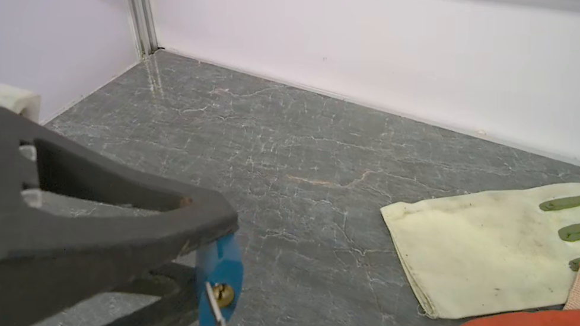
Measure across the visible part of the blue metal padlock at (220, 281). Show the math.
True span ≈ 1.4 cm
Endpoints: (196, 283), (241, 280)
Span in pixels = sqrt((241 - 196)^2 + (283 - 280)^2) = 45 px
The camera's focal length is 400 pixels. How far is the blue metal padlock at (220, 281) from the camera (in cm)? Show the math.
Depth = focal length * true span / span in pixels = 400 * 1.4 / 45 = 12.4 cm
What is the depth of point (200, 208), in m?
0.124
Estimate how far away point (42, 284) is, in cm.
7.8
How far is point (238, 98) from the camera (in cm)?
67.8
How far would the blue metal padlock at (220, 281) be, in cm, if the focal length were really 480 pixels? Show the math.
Depth = focal length * true span / span in pixels = 480 * 1.4 / 45 = 14.9 cm
